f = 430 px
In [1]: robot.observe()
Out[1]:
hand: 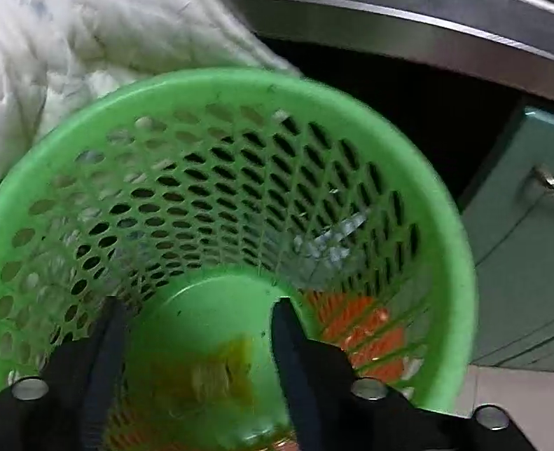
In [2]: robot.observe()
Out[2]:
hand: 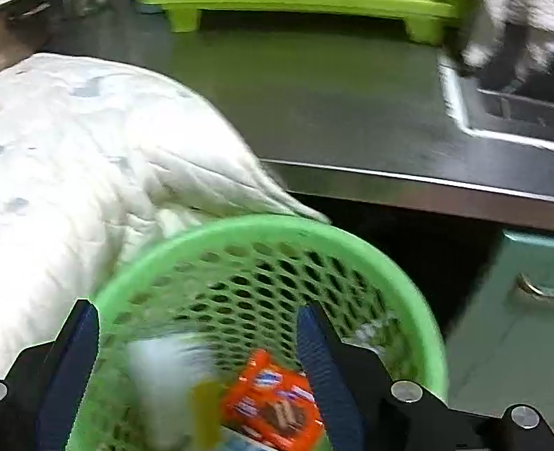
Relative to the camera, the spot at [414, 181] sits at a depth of 12.1 inches.
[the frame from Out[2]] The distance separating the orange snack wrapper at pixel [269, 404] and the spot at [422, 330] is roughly 7.7 inches.
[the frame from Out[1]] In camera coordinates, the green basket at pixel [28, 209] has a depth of 9.0 inches.
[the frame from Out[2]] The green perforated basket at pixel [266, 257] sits 15.1 inches from the camera.
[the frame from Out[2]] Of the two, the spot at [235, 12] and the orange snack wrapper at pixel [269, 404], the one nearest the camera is the orange snack wrapper at pixel [269, 404].
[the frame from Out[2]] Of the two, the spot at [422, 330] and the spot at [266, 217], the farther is the spot at [266, 217].
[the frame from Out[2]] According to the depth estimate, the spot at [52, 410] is 2.9 inches from the camera.
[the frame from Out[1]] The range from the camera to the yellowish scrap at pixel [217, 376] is 16.1 inches.
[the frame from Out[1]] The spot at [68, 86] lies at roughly 9.6 inches from the camera.
